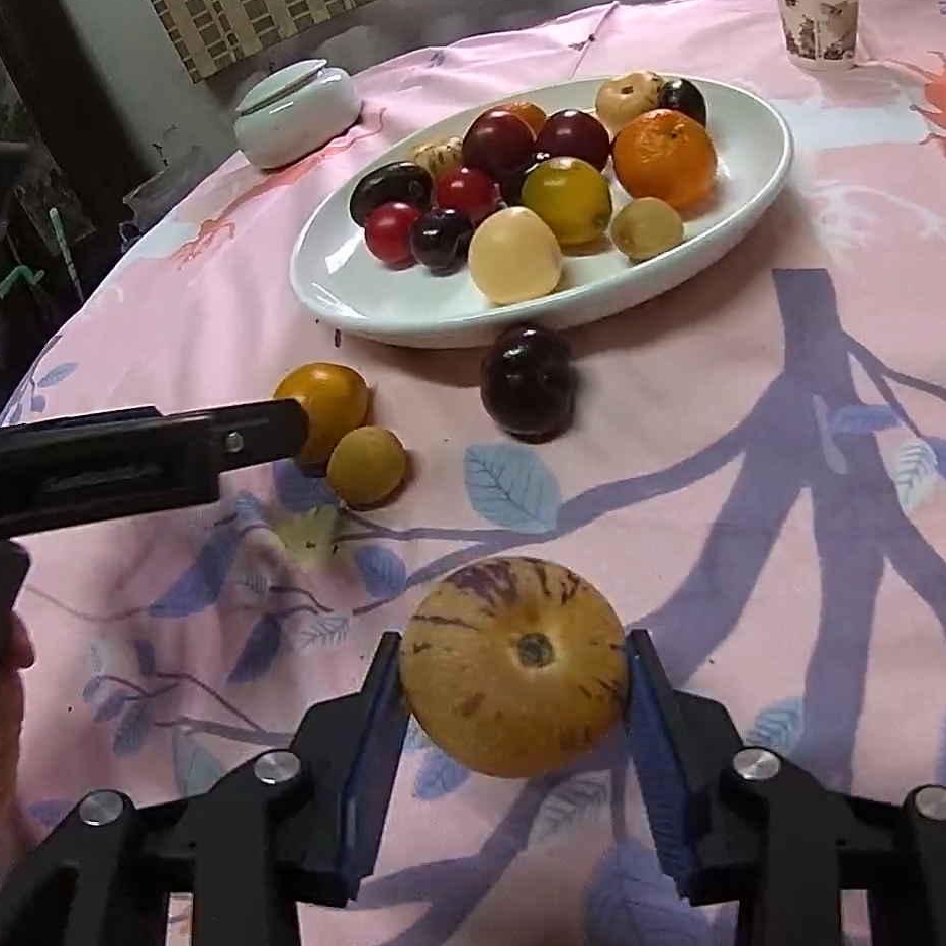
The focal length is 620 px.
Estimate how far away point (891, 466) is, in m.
0.157
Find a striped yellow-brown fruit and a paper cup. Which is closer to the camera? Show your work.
Striped yellow-brown fruit: at (515, 681), depth ≈ 9.8 cm
Paper cup: at (817, 14), depth ≈ 29.9 cm
Comparison: 9.8 < 29.9
Closer: striped yellow-brown fruit
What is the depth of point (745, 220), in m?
0.197
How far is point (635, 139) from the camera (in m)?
0.235
